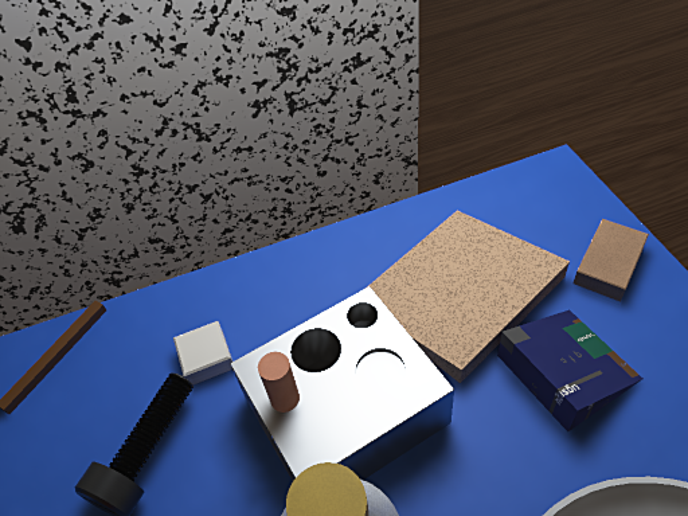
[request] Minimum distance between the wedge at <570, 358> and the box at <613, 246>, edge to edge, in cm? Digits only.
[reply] 2.4
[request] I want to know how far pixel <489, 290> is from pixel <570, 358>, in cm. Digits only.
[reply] 7.6
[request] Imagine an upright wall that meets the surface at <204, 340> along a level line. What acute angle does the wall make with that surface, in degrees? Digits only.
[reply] 90
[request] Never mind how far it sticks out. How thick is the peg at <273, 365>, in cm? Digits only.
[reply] 1.8
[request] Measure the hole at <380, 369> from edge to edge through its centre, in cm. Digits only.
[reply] 3.2
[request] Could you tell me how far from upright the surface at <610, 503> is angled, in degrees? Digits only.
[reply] 46
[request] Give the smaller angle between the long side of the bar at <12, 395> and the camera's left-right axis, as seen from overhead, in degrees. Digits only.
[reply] 60
